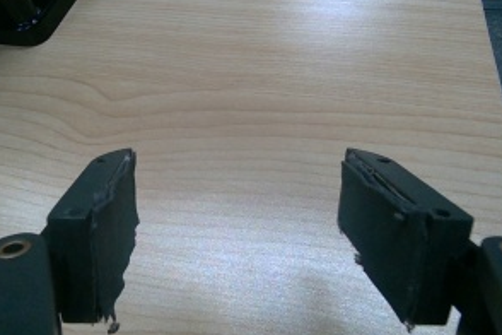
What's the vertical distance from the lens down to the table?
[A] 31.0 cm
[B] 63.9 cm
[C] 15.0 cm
C

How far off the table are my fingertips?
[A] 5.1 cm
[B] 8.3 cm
A

